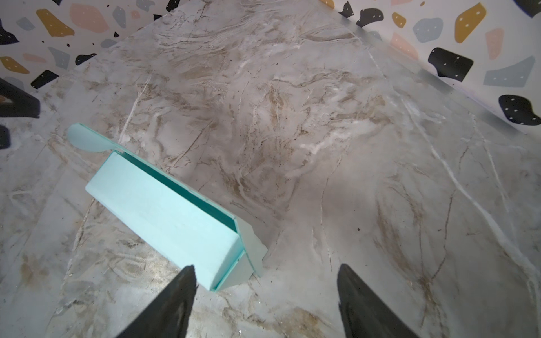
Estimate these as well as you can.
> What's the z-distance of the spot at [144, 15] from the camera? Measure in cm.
47.3
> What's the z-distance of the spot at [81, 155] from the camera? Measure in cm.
31.8
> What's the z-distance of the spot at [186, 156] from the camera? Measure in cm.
28.8
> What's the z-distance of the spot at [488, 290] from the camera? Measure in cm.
18.4
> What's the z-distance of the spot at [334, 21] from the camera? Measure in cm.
35.2
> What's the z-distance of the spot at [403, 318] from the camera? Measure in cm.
18.5
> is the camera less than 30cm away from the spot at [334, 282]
Yes
